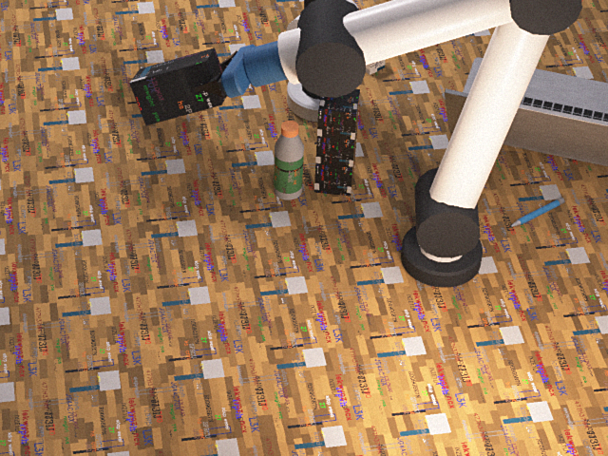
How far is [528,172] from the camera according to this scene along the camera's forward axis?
9.523ft

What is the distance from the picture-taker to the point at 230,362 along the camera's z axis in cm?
254.6

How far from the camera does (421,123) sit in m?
2.992

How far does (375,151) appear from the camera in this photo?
2.931m

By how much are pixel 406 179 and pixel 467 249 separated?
28.8 centimetres

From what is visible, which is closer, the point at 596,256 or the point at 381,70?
the point at 596,256

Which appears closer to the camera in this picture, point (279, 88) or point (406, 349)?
point (406, 349)

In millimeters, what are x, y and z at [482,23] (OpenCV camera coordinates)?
(259, -297, 2340)

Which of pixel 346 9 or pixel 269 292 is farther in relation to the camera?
pixel 269 292

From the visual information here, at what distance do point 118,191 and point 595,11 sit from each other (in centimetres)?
108.5

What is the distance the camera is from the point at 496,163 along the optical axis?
2917mm

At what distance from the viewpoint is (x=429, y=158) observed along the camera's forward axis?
292.2 cm

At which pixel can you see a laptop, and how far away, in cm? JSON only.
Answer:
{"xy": [550, 123], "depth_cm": 278.1}

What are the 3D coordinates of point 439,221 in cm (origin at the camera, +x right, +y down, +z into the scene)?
(21.8, -1.0, 259.2)

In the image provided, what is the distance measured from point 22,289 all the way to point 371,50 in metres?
0.725

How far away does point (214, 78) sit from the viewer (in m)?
2.424

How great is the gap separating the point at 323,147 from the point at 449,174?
29.5cm

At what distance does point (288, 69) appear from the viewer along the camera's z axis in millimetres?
2400
